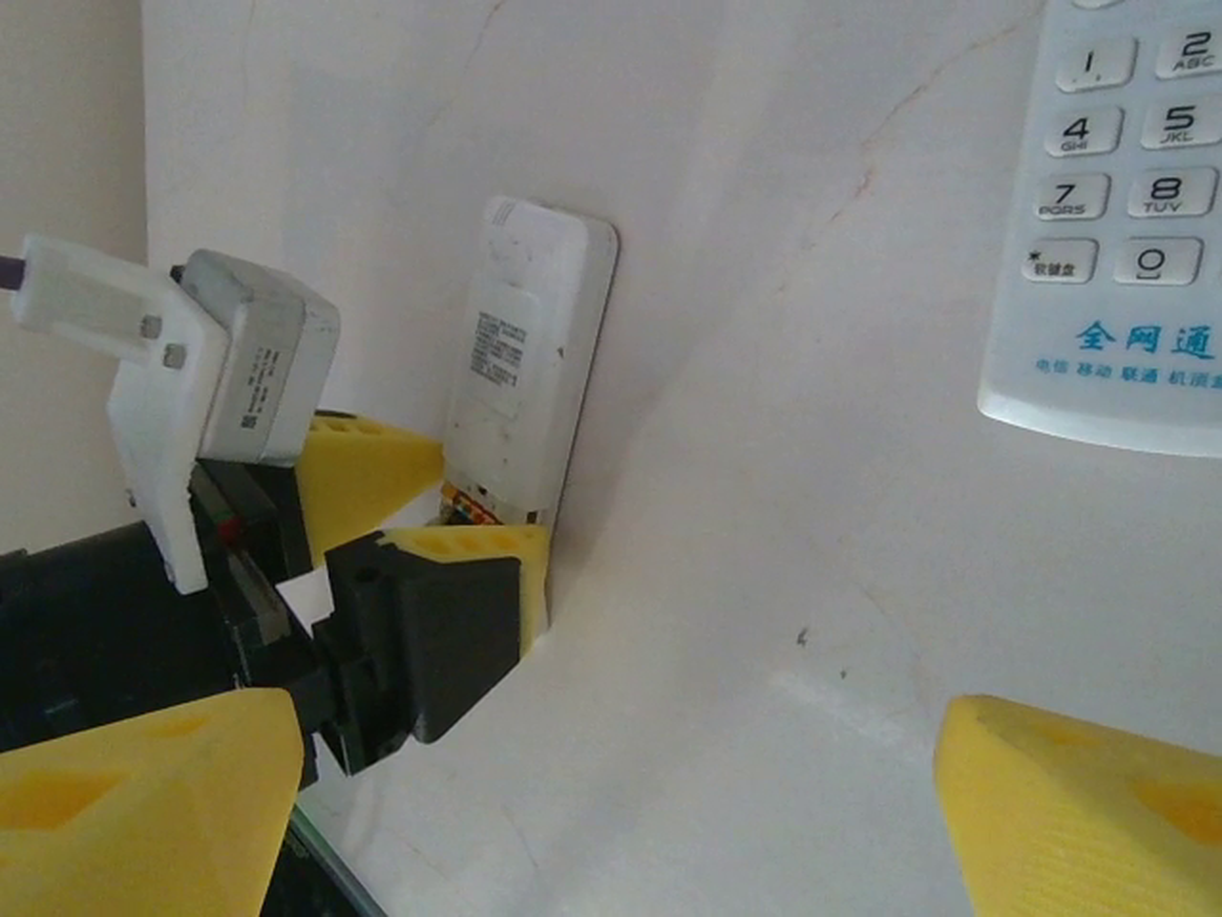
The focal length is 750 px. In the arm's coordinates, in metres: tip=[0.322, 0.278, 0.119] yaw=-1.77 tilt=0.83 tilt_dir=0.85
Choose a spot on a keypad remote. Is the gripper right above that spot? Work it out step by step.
Keypad remote: pixel (1127, 211)
Going straight down, the gripper lands at: (934, 577)
Error right in the image ~ 0.038 m
Error up in the image ~ 0.071 m
Image right, in the arm's axes = (cos(yaw), sin(yaw)) = (cos(-1.77), sin(-1.77)) = (-0.198, -0.980)
Image up, in the arm's axes = (-sin(yaw), cos(yaw)) = (0.980, -0.198)
Move = error right * image right + error up * image up = 0.038 * (-0.198, -0.980) + 0.071 * (0.980, -0.198) = (0.062, -0.051) m
New position = tip + move = (0.322, 0.278) + (0.062, -0.051) = (0.384, 0.227) m
Distance to move = sqrt(0.062**2 + (-0.051)**2) = 0.080 m
Lined up (within 0.02 m)? 0.080 >= 0.02, so no
